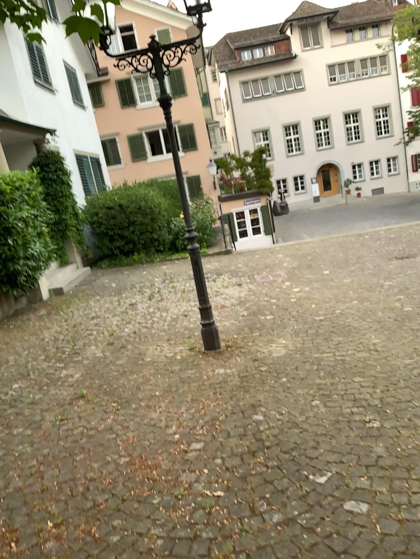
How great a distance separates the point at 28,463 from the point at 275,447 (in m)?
1.67

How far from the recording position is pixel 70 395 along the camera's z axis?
4.27 m

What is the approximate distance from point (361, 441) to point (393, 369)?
1.21m

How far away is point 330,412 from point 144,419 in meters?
1.36

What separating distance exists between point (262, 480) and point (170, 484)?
517 millimetres

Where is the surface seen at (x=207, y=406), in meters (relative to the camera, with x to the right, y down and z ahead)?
(-0.02, 0.98, 3.57)

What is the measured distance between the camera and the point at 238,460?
274cm

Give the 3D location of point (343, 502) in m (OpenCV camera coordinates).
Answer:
(0.63, 1.06, 2.22)

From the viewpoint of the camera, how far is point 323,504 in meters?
2.23

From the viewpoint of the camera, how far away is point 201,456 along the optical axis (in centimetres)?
286

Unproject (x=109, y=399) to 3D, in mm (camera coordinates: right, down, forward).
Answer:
(-872, 1048, 4027)

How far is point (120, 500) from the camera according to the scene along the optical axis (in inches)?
101

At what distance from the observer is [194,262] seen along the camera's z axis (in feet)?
15.2

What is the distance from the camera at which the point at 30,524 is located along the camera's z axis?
2486 mm

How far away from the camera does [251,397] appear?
3.60 meters

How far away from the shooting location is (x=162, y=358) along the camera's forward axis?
16.2 ft

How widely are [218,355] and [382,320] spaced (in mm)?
1808
